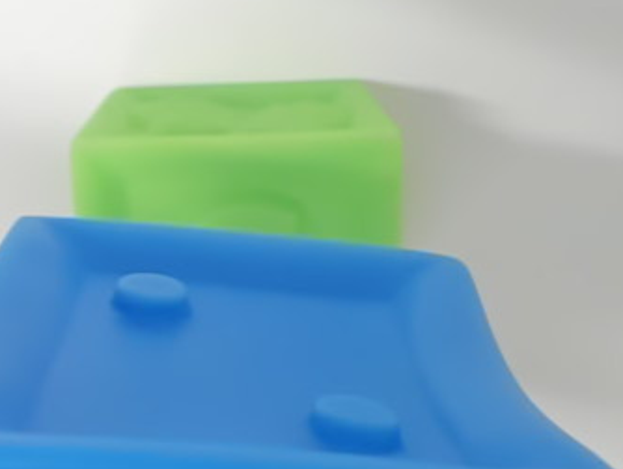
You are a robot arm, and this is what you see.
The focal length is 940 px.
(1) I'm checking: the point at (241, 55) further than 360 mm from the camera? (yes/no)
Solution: No
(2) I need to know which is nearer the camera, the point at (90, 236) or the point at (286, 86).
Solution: point at (90, 236)
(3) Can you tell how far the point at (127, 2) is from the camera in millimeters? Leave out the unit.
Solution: 194
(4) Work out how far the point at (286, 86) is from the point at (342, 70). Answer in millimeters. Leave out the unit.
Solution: 13
